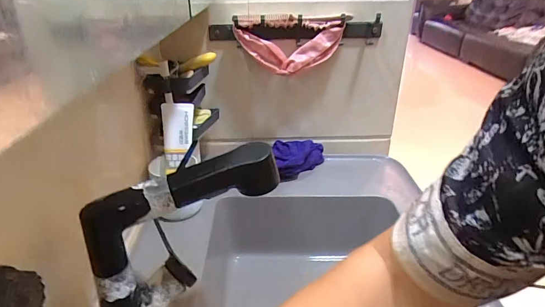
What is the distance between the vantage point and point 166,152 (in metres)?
0.607

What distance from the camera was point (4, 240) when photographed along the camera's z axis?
0.286 meters

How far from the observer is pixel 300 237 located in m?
0.708

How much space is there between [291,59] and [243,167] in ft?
1.269

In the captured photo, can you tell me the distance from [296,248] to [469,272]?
0.493 meters

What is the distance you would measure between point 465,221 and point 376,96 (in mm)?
578

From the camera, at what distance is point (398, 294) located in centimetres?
28.2

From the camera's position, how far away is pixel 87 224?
0.317 m

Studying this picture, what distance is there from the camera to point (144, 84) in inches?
23.20

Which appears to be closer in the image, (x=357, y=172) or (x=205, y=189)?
(x=205, y=189)

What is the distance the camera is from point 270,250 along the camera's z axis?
0.709 m

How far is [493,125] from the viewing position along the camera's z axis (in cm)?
23.6

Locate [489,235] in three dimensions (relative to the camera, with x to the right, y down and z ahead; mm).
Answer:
(137, 52, 227)

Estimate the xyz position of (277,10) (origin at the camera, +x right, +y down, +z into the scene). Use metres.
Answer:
(0.009, -0.262, 0.652)

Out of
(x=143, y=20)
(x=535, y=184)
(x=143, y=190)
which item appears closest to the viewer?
(x=535, y=184)

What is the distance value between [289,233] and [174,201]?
0.405 meters

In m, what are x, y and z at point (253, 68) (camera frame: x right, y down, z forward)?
(-0.038, -0.168, 0.701)

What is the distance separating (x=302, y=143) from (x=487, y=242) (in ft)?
1.809

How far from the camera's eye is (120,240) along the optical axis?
13.24 inches

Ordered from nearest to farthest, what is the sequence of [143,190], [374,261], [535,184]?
[535,184]
[374,261]
[143,190]

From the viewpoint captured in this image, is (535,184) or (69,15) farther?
(69,15)

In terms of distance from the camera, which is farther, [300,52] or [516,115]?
[300,52]

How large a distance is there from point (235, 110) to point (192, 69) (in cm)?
14.2
